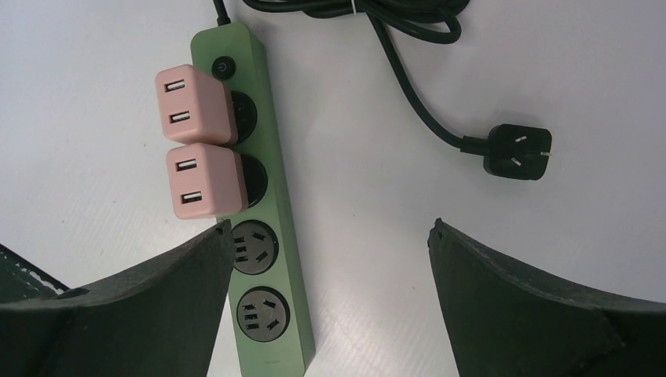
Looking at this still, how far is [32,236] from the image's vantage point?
0.932ft

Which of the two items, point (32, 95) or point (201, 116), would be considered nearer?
point (201, 116)

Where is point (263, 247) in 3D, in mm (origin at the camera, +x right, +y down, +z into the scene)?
(-48, 39, 223)

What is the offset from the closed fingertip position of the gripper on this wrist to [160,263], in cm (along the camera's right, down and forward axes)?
(-4.8, 0.4, -5.4)

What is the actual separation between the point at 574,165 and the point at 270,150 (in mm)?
205

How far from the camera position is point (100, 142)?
27.8cm

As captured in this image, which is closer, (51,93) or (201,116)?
(201,116)

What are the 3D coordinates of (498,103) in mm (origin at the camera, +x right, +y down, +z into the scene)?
(113, -59, 234)

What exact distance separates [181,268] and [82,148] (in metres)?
0.26

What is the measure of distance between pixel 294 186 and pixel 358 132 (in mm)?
62

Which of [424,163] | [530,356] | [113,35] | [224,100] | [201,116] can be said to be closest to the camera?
[530,356]

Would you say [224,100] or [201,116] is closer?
[201,116]

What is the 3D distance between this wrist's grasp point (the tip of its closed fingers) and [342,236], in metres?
0.10

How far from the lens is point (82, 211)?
10.95 inches

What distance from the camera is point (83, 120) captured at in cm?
28.1

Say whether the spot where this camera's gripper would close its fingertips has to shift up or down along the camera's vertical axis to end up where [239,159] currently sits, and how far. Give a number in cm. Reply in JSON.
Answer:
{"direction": "up", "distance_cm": 3.6}

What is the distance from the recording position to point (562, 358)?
0.06 meters

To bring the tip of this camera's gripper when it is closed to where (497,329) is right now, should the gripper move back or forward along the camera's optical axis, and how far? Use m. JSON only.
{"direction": "back", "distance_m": 0.061}

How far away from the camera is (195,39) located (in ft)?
0.78

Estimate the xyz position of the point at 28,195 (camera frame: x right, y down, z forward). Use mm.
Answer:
(-262, 6, 286)

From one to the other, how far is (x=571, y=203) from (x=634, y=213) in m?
0.04

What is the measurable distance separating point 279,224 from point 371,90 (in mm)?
116

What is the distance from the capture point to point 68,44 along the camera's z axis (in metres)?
0.28

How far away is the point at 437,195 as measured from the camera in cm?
23.8

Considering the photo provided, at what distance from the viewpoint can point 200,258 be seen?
0.11 meters

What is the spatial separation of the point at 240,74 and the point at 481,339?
21.1cm

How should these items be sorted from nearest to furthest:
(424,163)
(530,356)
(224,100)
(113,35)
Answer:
(530,356) → (224,100) → (424,163) → (113,35)
